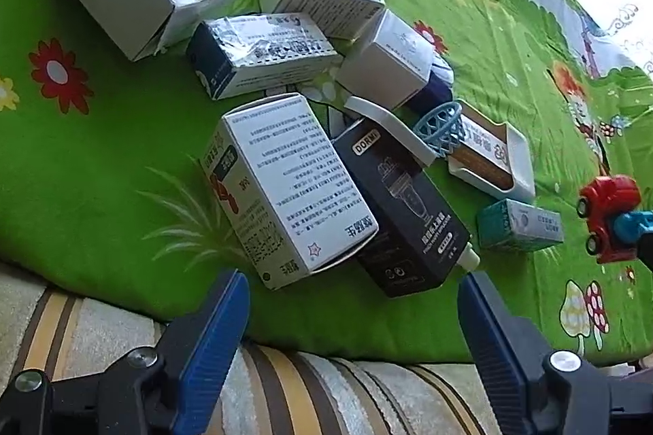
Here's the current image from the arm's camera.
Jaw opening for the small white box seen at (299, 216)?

Around 5.3 centimetres across.

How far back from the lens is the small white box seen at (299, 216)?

Roughly 15.1 centimetres from the viewpoint.

